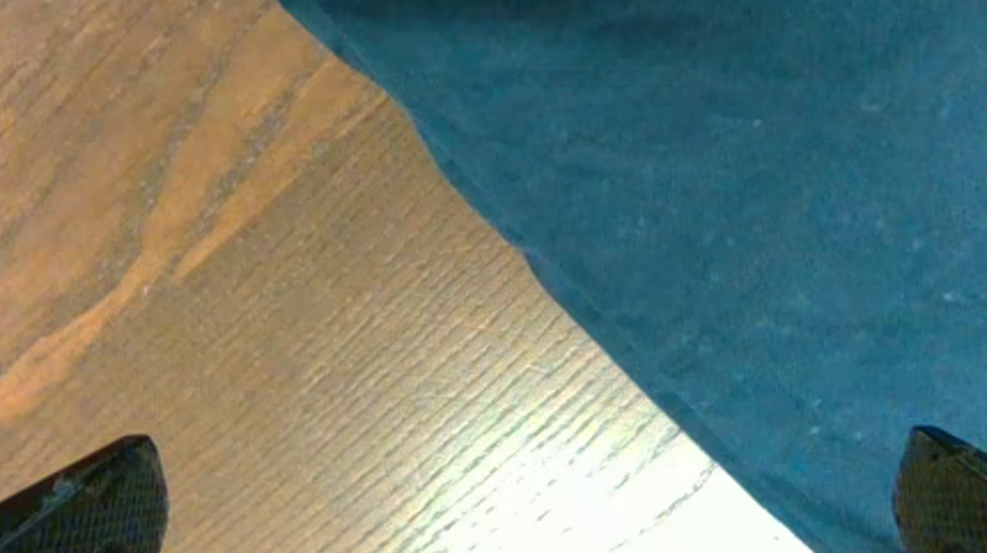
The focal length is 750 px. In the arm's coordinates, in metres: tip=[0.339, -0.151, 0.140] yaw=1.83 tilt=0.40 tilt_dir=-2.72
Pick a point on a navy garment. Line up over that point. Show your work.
Navy garment: at (818, 63)
Going straight down, the gripper lands at: (556, 311)
Error right in the image ≈ 0.078 m
Error up in the image ≈ 0.078 m
Image right, in the arm's axes = (cos(yaw), sin(yaw)) = (cos(1.83), sin(1.83)) = (-0.256, 0.967)
Image up, in the arm's axes = (-sin(yaw), cos(yaw)) = (-0.967, -0.256)
Move = error right × image right + error up × image up = 0.078 × (-0.256, 0.967) + 0.078 × (-0.967, -0.256) = (-0.095, 0.055) m
New position = tip + move = (0.339, -0.151) + (-0.095, 0.055) = (0.244, -0.096) m
Length of the move = √((-0.095)² + 0.055²) = 0.110 m
Lined up before moving (within 0.02 m)? 0.110 ≥ 0.02, so no
